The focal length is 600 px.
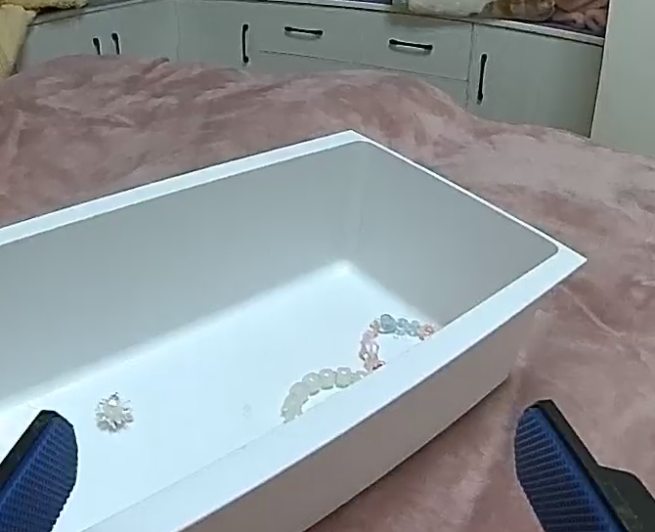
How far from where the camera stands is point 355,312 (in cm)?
40.2

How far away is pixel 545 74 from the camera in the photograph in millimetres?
1488

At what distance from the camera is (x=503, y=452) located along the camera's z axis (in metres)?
0.31

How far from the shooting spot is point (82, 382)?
0.32 m

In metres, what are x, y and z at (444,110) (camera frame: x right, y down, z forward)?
(0.152, -0.200, 0.748)

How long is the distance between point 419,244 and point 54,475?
0.31 meters

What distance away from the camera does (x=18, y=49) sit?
1354 millimetres

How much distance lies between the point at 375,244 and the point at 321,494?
0.704 ft

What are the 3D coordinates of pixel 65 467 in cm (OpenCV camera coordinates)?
(-5.2, 4.1, 10.8)

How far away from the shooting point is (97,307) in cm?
30.9

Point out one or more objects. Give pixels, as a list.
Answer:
- pastel bead bracelet (397, 329)
- white bead bracelet (319, 387)
- white box (504, 368)

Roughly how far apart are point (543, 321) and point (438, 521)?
19.4 centimetres

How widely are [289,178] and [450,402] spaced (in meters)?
0.16

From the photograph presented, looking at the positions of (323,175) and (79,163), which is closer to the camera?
(323,175)

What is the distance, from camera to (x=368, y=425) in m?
0.23

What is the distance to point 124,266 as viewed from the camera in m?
0.31

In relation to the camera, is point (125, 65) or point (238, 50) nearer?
point (125, 65)

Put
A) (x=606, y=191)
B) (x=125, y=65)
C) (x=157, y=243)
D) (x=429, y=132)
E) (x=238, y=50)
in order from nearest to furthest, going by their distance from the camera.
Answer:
(x=157, y=243)
(x=606, y=191)
(x=429, y=132)
(x=125, y=65)
(x=238, y=50)
